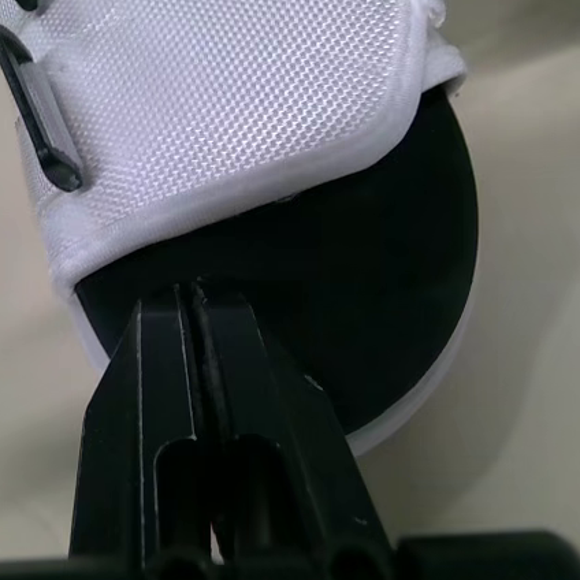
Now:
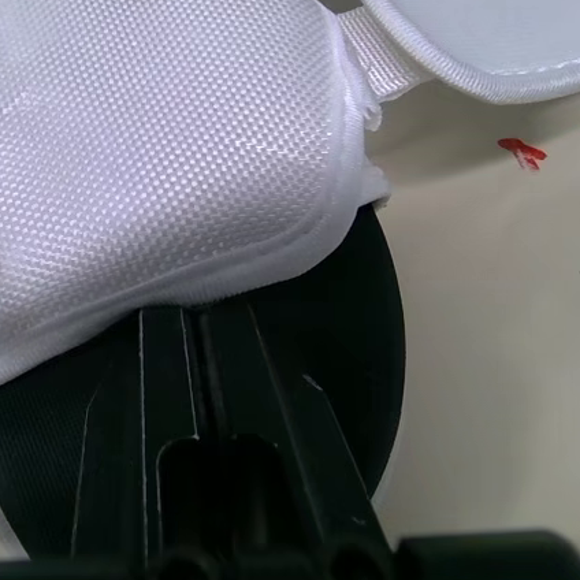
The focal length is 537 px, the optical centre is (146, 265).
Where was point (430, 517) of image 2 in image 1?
[506, 366]
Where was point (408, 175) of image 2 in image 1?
[483, 64]
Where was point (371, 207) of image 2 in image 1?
[442, 92]
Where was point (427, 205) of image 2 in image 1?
[503, 92]
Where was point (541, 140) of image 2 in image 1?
out of view
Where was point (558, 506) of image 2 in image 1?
out of view
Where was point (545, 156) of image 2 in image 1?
out of view
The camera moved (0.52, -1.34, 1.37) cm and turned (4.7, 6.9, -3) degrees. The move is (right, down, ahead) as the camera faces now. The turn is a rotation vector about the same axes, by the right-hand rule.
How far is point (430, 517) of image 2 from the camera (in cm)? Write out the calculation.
In image 1: (506, 366)
Lens distortion: too large to triangulate
Estimated depth ≈ 9.6 cm
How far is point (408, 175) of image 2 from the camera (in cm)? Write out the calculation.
In image 1: (483, 64)
Lens distortion: too large to triangulate
Estimated depth ≈ 14.2 cm
